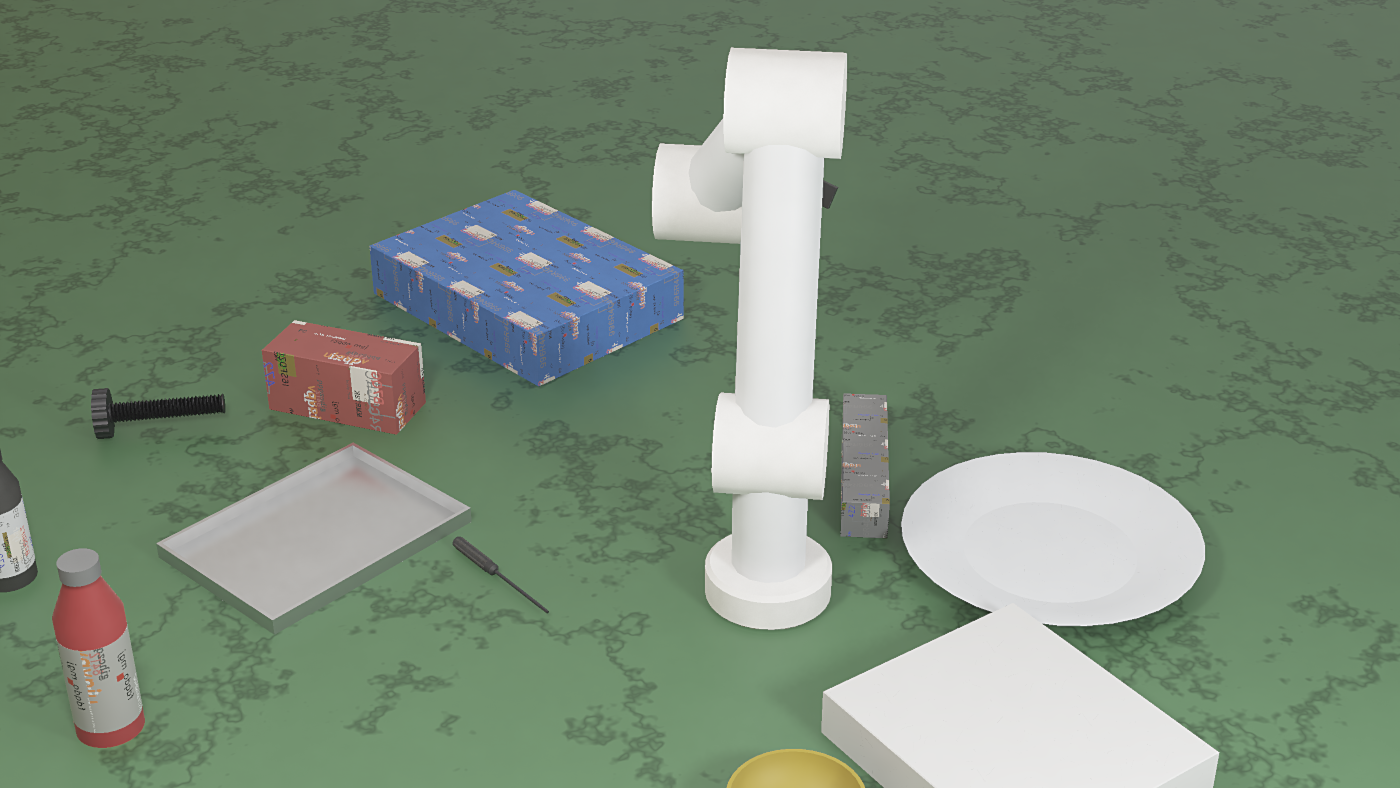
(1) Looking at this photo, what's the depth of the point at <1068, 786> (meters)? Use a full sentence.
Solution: The camera depth at the point at <1068, 786> is 1.41 m.
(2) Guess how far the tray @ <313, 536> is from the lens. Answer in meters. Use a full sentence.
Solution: The tray @ <313, 536> appears at a camera distance of 1.74 m.
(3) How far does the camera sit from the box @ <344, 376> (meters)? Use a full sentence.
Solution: Along the camera's viewing axis, the box @ <344, 376> is 1.87 m out.
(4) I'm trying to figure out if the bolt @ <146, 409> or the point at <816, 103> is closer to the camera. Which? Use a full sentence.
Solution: Out of the bolt @ <146, 409> and the point at <816, 103>, closest to the camera is the point at <816, 103>.
